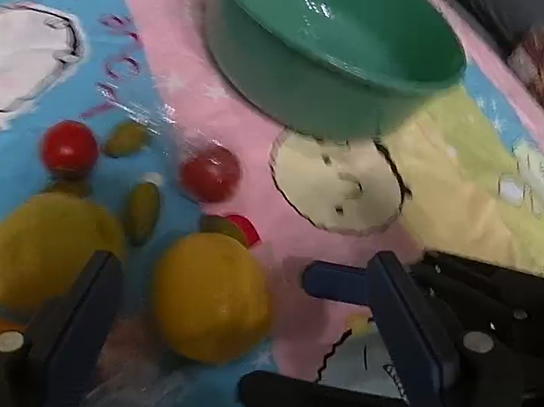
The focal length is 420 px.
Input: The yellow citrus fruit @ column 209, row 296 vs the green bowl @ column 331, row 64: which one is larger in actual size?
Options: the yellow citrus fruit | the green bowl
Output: the green bowl
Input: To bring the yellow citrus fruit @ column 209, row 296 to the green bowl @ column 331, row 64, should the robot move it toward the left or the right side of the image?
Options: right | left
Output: right
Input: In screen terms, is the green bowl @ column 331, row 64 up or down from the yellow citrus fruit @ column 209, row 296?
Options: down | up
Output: up
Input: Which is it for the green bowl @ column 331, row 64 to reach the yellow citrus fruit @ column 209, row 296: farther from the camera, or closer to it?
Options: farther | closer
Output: closer
